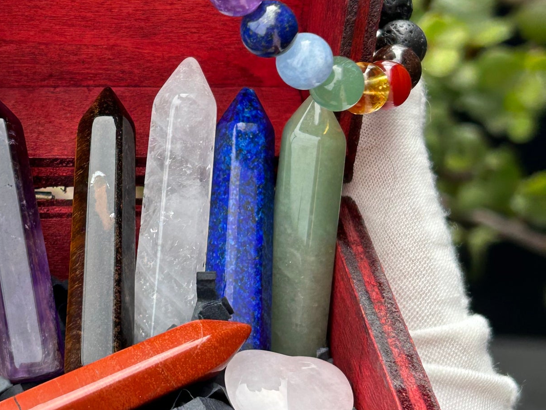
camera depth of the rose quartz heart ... 227 mm
